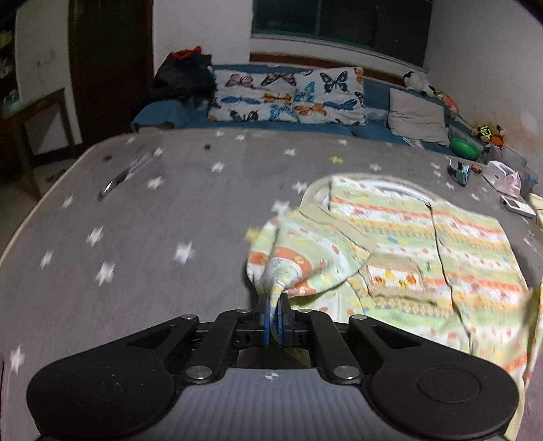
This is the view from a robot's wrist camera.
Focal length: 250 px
Operator: Going by depth from the camera, is the grey star-print bed cover located at [135, 237] the nearer one relative to the grey cushion located at [416, 117]? Reply YES or NO.
Robot: YES
Operator: Need the camera-distance difference: the spot at pixel [437, 229] minus the spot at pixel [97, 247]. I need it in cm.
Robot: Subtracting the depth of the spot at pixel [97, 247] from that of the spot at pixel [437, 229] gives 5.6 cm.
Operator: Is the spot at pixel [152, 98] at less than 200 cm from the camera? Reply YES or NO.
Robot: YES
Operator: Camera distance of the pen located at [124, 175], in cm?
Robot: From where the picture was taken, the pen located at [124, 175] is about 34.7 cm away.
Operator: What distance is the spot at pixel [383, 54] from the camera at, in cm?
Robot: The spot at pixel [383, 54] lies at roughly 212.3 cm from the camera.
